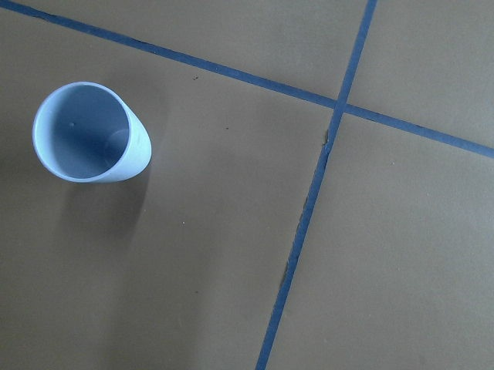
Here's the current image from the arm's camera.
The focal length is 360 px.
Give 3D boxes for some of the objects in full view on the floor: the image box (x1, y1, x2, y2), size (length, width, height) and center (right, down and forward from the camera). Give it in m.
- light blue cup: [32, 82, 151, 183], [0.078, 0.077, 0.104], [-0.129, -0.038, 0.330] m

